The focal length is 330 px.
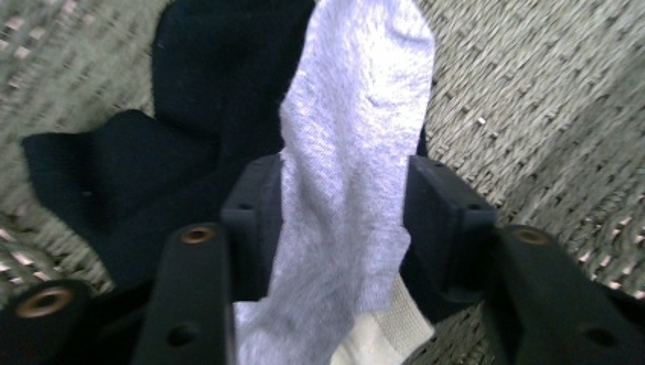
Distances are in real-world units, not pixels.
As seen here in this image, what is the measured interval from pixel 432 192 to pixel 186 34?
11.2 cm

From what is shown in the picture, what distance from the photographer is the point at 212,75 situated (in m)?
0.13

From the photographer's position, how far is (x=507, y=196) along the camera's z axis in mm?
162

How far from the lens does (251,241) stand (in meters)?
0.07

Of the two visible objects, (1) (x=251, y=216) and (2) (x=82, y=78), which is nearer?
(1) (x=251, y=216)

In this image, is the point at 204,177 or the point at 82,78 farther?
the point at 82,78

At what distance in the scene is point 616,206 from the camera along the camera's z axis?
0.16m

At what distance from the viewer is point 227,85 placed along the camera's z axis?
12.8cm

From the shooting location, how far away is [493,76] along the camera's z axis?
0.16 metres

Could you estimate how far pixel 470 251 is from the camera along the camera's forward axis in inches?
2.99

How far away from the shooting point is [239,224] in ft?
0.24

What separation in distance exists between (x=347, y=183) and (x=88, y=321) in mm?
75

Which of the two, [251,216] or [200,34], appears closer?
[251,216]

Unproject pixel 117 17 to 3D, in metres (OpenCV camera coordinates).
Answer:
(-0.095, -0.077, 0.152)

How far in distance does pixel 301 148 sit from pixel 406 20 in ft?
0.20

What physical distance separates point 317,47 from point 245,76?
0.092 feet

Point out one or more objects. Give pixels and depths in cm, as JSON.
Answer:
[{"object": "light grey sock", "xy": [353, 152], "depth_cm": 11.5}, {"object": "black sock", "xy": [198, 114], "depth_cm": 13.8}, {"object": "basket floor", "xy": [533, 92], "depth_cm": 15.7}]

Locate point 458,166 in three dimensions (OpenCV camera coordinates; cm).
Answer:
(6.6, -0.8, 16.0)
